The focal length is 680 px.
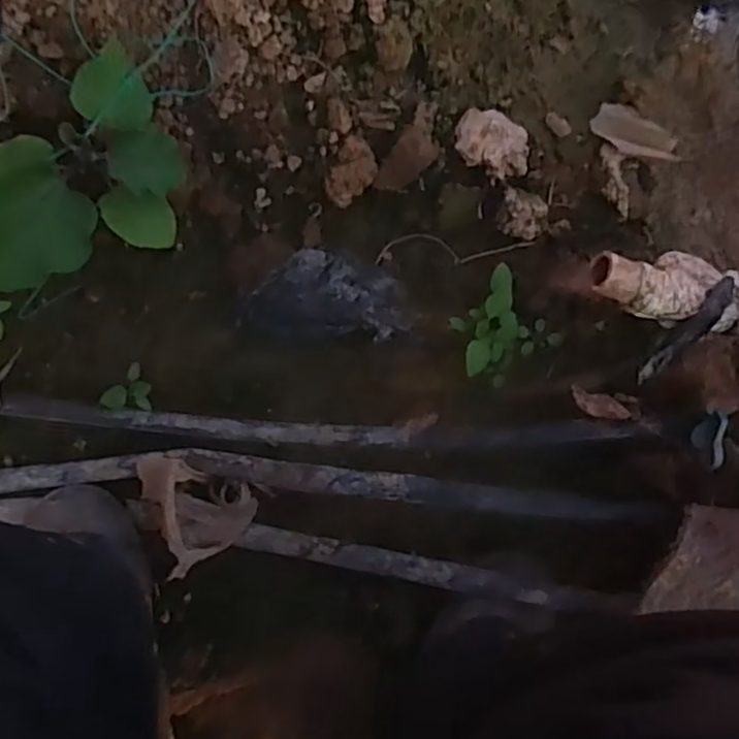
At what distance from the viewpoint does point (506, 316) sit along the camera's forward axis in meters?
0.536

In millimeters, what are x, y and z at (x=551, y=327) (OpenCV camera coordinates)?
(149, -34, 559)

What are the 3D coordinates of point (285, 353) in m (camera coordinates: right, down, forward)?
(-0.068, -0.013, 0.555)

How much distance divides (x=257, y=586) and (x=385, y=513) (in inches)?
4.80

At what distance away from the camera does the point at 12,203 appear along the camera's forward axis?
1.413 ft

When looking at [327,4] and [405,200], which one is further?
[405,200]

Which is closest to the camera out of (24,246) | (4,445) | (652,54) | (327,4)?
(24,246)

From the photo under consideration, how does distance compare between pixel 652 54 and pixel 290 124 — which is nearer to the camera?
pixel 290 124

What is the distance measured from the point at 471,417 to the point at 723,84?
0.373 metres

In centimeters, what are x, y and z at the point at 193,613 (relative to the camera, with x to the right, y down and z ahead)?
(-14.0, 19.5, 54.6)

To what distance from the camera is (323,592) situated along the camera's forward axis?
579 mm

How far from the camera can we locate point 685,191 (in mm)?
598

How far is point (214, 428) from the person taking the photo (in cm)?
53.0

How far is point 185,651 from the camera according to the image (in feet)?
1.771

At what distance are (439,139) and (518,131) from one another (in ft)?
0.210

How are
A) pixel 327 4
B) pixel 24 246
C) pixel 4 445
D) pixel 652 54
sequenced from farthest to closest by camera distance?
pixel 652 54, pixel 4 445, pixel 327 4, pixel 24 246

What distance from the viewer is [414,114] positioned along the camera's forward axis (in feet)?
1.669

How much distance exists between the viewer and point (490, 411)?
57.1 centimetres

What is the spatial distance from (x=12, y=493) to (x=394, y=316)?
0.332 meters

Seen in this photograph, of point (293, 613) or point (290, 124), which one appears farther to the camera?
point (293, 613)

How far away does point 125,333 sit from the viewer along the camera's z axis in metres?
0.559

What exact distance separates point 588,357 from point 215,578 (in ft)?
1.164

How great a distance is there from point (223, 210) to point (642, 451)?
396mm
